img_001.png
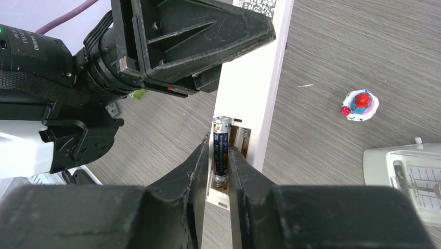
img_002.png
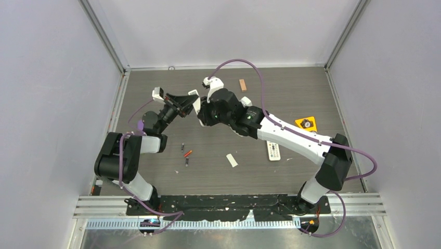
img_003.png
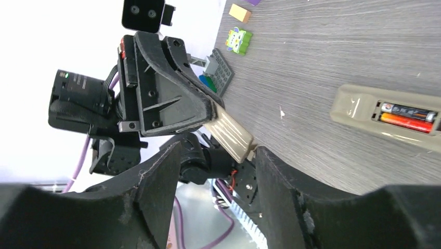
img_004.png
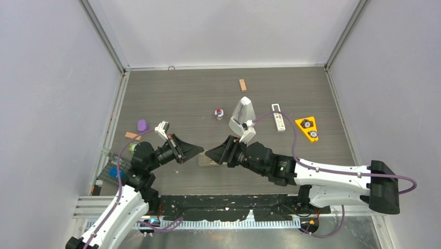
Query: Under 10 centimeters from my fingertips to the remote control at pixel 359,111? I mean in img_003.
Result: No.
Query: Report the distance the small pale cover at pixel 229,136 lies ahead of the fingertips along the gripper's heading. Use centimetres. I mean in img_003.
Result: 1.1 centimeters.
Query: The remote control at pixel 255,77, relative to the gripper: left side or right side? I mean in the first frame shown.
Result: Right.
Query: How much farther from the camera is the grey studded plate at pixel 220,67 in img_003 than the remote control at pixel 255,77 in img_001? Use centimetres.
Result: 41.7 centimeters.
